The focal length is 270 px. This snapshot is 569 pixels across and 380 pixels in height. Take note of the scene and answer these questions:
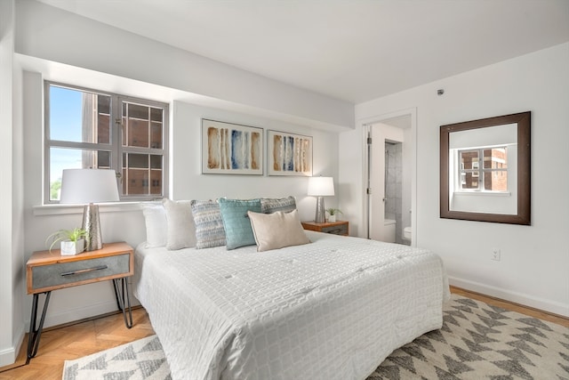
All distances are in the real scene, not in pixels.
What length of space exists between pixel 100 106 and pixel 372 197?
12.4 feet

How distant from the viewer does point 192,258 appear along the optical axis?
1.95 metres

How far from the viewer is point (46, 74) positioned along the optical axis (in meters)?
2.15

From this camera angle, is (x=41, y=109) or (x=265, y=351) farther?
(x=41, y=109)

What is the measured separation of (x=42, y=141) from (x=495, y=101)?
4286 millimetres

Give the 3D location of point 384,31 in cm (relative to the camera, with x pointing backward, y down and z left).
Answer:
(-224, -132, -84)

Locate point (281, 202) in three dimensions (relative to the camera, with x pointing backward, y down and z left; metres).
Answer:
(-2.84, 0.13, 0.03)

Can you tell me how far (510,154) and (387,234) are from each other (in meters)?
2.44

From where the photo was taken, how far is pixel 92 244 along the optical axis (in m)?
2.12

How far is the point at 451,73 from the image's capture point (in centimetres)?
307

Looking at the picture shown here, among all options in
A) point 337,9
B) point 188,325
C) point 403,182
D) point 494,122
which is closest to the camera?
point 188,325

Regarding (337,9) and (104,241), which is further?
(104,241)

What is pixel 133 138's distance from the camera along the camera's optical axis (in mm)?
2695

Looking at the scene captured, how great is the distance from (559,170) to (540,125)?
17.8 inches

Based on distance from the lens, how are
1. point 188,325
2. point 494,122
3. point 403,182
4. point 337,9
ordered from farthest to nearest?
1. point 403,182
2. point 494,122
3. point 337,9
4. point 188,325

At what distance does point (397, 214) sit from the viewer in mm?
5625

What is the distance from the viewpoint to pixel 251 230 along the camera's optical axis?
2.41m

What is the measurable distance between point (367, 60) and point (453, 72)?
1103mm

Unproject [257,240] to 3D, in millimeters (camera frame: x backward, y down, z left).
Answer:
(-2297, 434, 232)

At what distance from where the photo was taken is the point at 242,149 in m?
3.31

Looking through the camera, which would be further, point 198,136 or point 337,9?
point 198,136

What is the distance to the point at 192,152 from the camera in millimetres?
2934

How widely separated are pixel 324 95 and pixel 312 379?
11.2 ft
